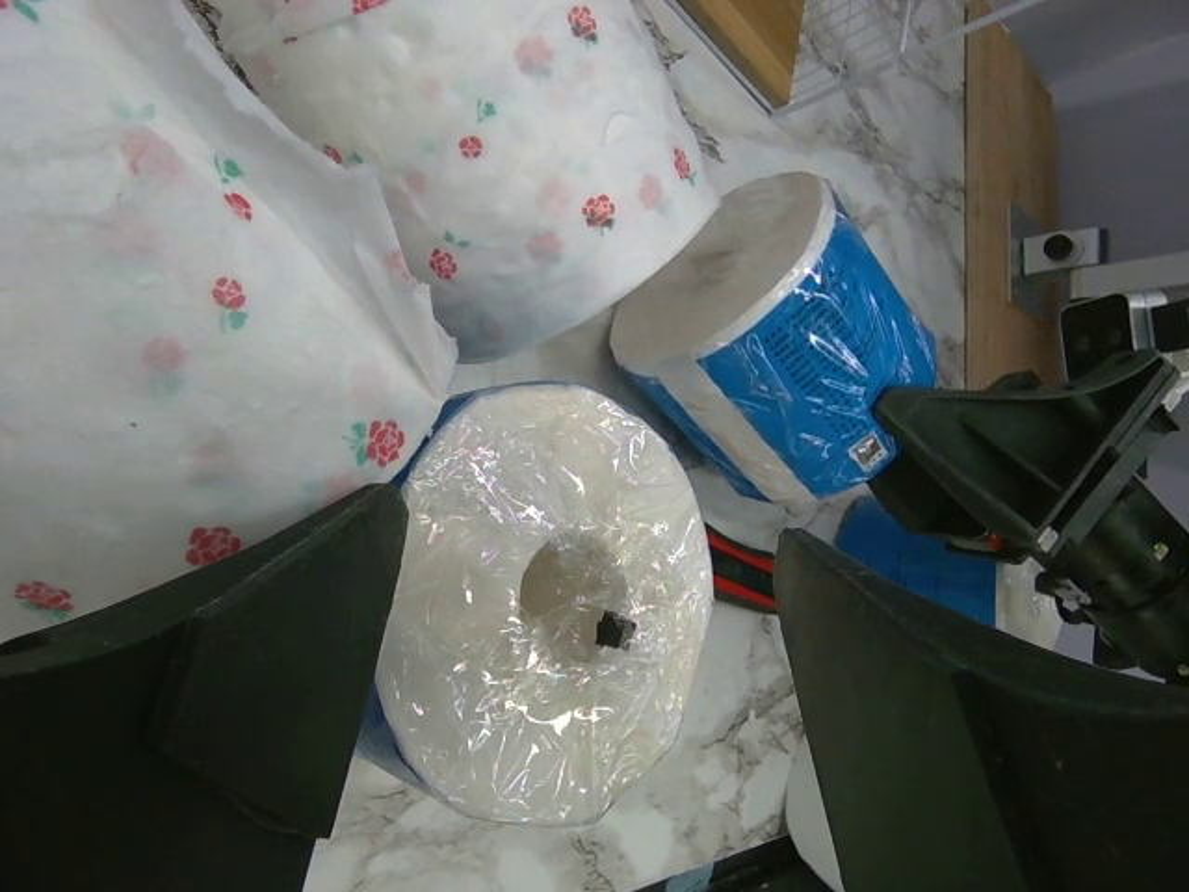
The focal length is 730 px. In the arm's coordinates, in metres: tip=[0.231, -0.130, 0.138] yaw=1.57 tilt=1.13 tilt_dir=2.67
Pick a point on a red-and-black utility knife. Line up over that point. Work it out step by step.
Red-and-black utility knife: at (740, 567)
Where the gripper would land: (501, 542)
Error right in the picture ≈ 0.215 m
Error up in the picture ≈ -0.026 m
Picture right, in the arm's axes = (cos(yaw), sin(yaw)) = (cos(1.57), sin(1.57)) = (0.001, 1.000)
Picture up, in the arm's axes = (-sin(yaw), cos(yaw)) = (-1.000, 0.001)
Move = error right × picture right + error up × picture up = 0.215 × (0.001, 1.000) + (-0.026) × (-1.000, 0.001) = (0.026, 0.215) m
Goal = tip + move = (0.231, -0.130) + (0.026, 0.215) = (0.257, 0.085) m
Length of the move = √(0.026² + 0.215²) = 0.217 m
Lined up already (within 0.02 m)? 0.217 ≥ 0.02, so no
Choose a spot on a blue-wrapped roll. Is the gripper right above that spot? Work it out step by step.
Blue-wrapped roll: at (770, 335)
Where the gripper would land: (501, 542)
Error right in the picture ≈ 0.129 m
Error up in the picture ≈ 0.069 m
Picture right, in the arm's axes = (cos(yaw), sin(yaw)) = (cos(1.57), sin(1.57)) = (0.001, 1.000)
Picture up, in the arm's axes = (-sin(yaw), cos(yaw)) = (-1.000, 0.001)
Move = error right × picture right + error up × picture up = 0.129 × (0.001, 1.000) + 0.069 × (-1.000, 0.001) = (-0.069, 0.129) m
Goal = tip + move = (0.231, -0.130) + (-0.069, 0.129) = (0.162, -0.001) m
Length of the move = √((-0.069)² + 0.129²) = 0.146 m
Lined up (within 0.02 m)? 0.146 ≥ 0.02, so no
